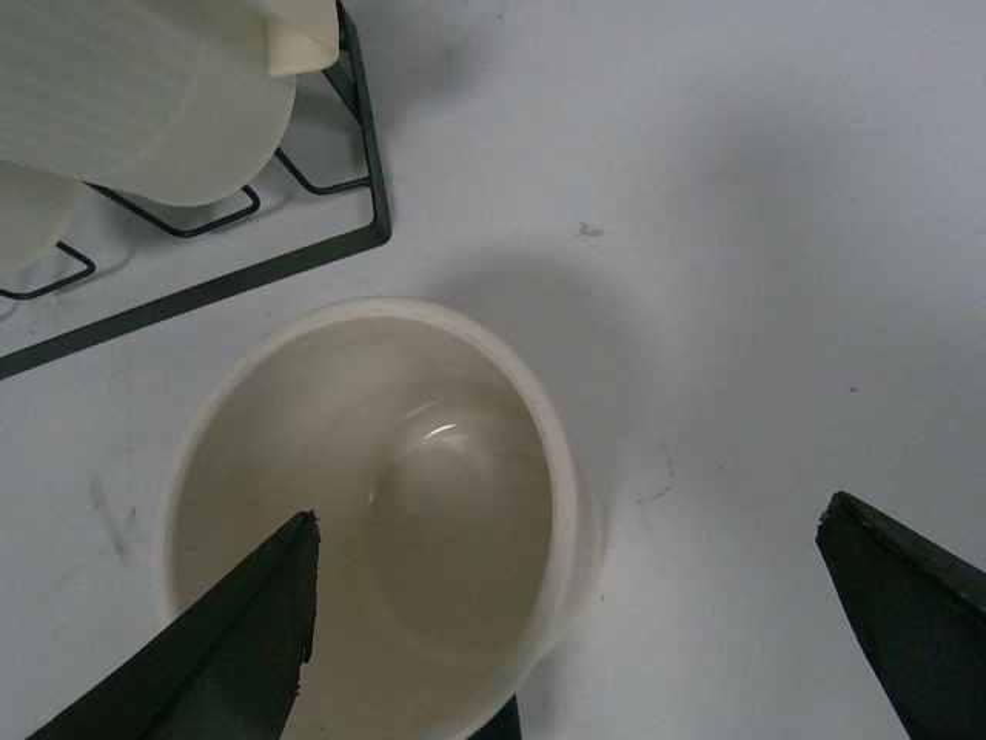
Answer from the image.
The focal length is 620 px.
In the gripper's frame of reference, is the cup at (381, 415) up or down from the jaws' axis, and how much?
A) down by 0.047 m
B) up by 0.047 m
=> A)
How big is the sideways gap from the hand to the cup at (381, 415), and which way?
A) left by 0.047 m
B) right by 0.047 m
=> A)
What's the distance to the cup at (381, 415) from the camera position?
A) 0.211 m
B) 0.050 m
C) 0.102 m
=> A)
